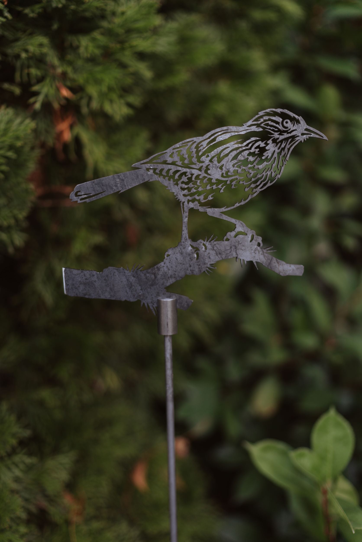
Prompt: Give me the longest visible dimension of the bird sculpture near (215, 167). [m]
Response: I make the bird sculpture near (215, 167) about 0.170m.

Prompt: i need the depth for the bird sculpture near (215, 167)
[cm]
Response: 31.3cm.

